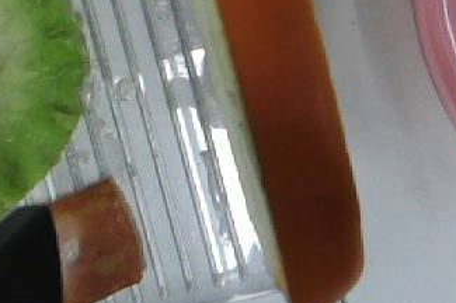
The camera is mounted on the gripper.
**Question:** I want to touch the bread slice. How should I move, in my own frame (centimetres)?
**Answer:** right by 0.2; up by 1.4; forward by 1.3

